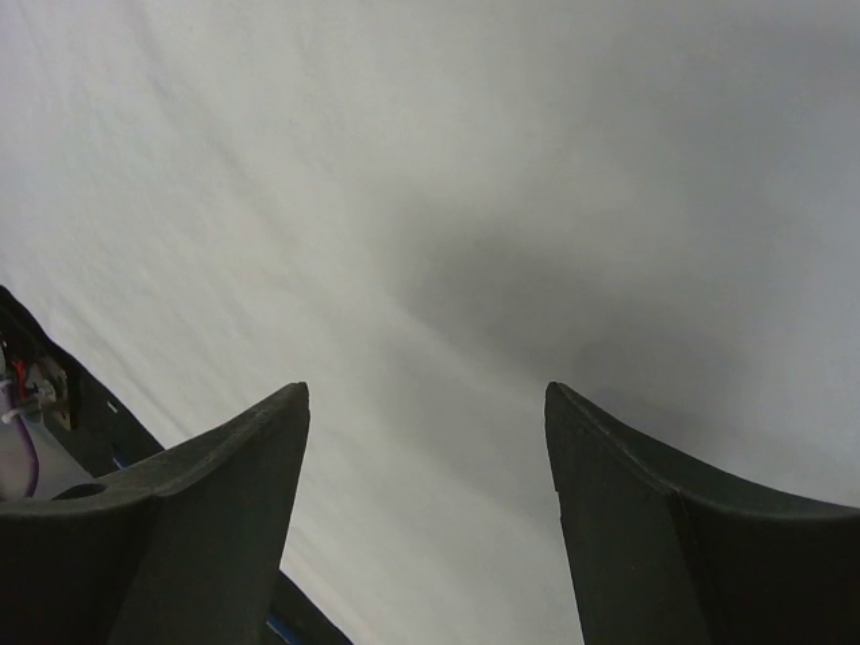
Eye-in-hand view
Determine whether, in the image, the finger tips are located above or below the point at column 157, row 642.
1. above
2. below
1
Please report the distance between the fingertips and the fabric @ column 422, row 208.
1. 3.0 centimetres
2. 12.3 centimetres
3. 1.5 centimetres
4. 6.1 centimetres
4
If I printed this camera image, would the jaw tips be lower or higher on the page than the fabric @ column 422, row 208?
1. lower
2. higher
1
